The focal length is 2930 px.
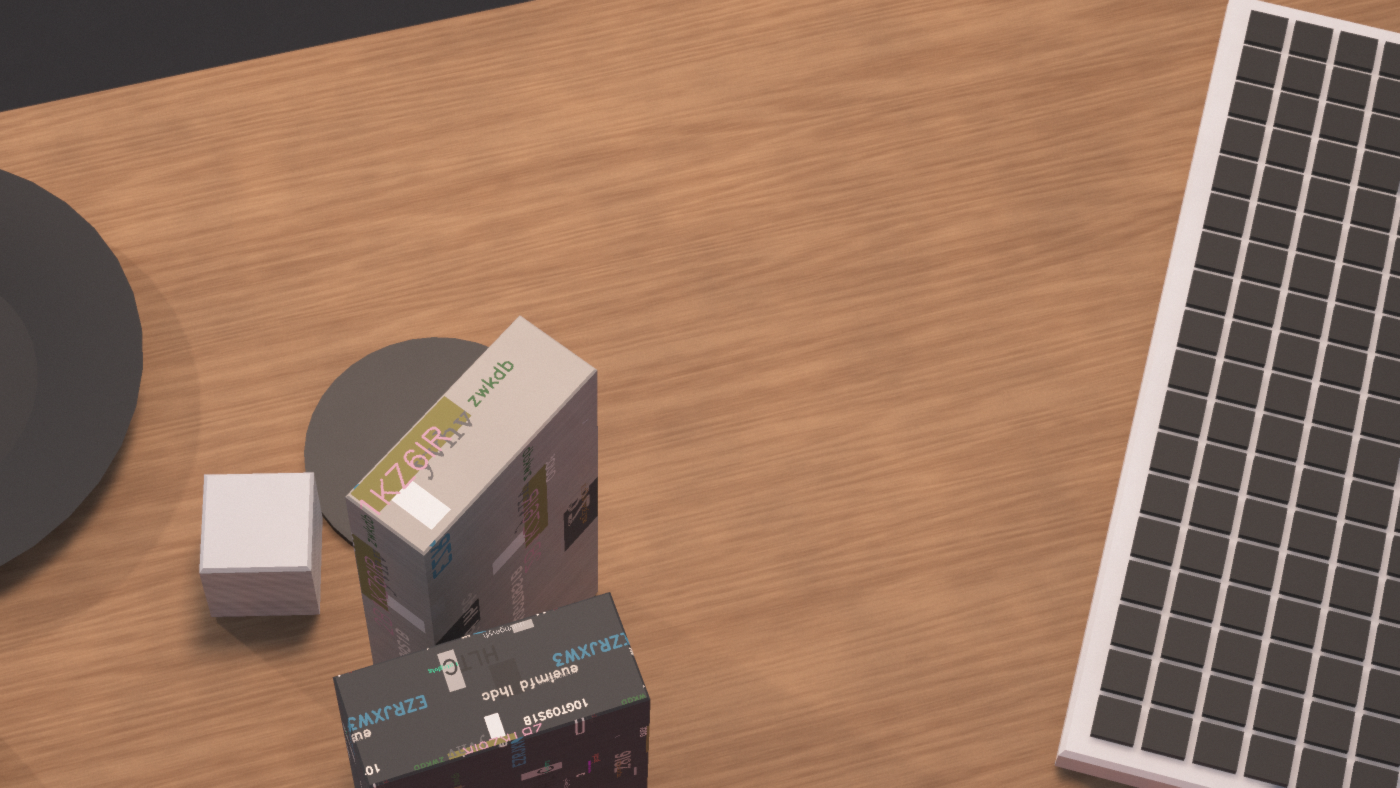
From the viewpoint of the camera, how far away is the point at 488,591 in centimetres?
99.6

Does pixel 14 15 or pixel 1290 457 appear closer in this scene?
pixel 1290 457

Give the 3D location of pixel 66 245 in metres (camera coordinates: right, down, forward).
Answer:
(-0.250, -0.059, 1.155)

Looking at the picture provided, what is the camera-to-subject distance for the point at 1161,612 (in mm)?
1092

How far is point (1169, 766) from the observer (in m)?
1.062

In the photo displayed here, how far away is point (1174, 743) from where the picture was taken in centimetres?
106.4

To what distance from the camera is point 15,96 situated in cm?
230.1

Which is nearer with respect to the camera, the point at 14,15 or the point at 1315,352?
the point at 1315,352

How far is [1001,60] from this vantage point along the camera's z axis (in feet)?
4.036

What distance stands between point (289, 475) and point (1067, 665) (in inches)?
11.75

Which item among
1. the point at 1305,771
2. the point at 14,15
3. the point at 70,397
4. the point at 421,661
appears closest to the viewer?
the point at 421,661

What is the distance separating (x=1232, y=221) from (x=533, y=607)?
0.334m

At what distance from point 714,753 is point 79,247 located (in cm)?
32.4

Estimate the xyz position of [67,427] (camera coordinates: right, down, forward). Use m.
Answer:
(-0.242, 0.013, 1.120)

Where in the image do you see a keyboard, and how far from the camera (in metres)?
(1264, 442), 1.125 metres

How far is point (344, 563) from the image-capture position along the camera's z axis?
1108 mm

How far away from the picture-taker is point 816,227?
1187 millimetres

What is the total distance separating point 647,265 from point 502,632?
0.300 meters
